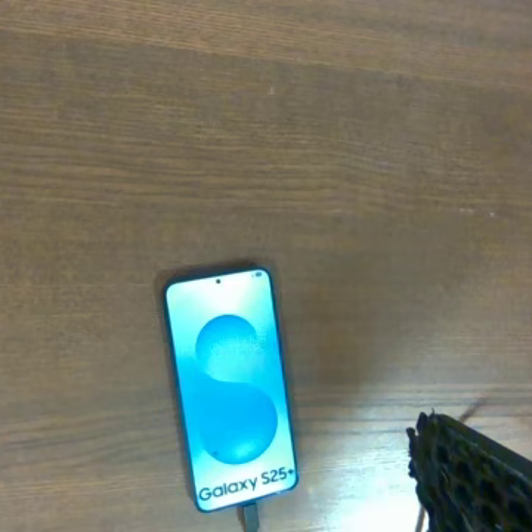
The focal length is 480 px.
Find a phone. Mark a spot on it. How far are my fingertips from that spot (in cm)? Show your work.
Where the fingertips would meet: pixel (195, 436), depth ≈ 9.5 cm
Phone: pixel (220, 305), depth ≈ 31.9 cm
Ahead = object depth - fingertip depth = 31.9 - 9.5 = 22.4 cm
Right of the fingertips ≈ 1.5 cm
Down from the fingertips ≈ -0.8 cm
Distance = sqrt(ahead^2 + right^2 + down^2) = sqrt(22.4^2 + 1.5^2 + (-0.8)^2) = 22.5 cm
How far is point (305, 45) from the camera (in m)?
0.34
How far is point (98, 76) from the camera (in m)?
0.31
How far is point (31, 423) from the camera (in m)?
0.30
